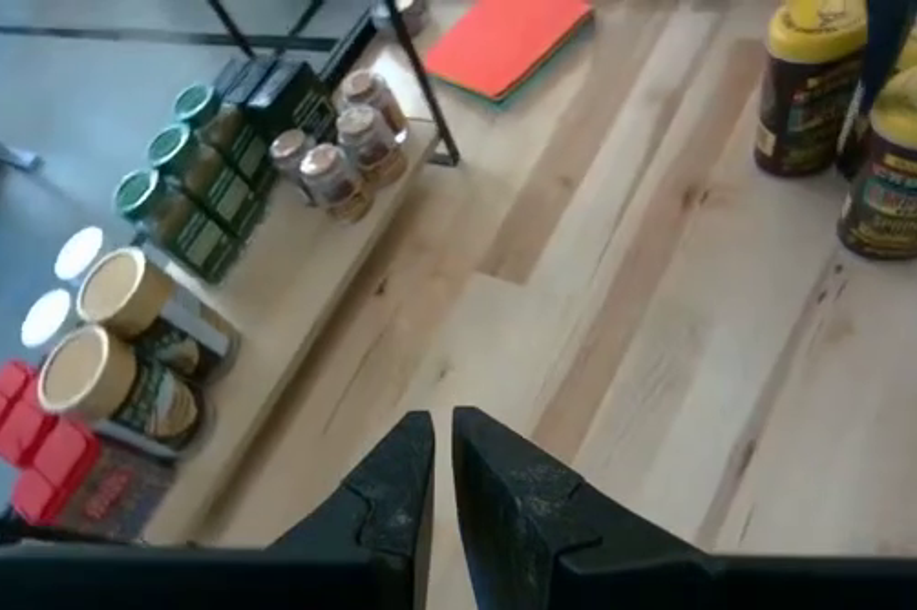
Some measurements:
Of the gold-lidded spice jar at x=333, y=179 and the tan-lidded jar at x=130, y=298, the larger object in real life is the tan-lidded jar.
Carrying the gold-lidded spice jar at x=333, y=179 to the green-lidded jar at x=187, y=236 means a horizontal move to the left in the frame.
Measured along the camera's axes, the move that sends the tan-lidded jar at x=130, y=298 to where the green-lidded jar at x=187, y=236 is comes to 0.008 m right, 0.055 m up and 0.091 m forward.
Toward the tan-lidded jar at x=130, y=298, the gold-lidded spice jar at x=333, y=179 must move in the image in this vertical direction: down.
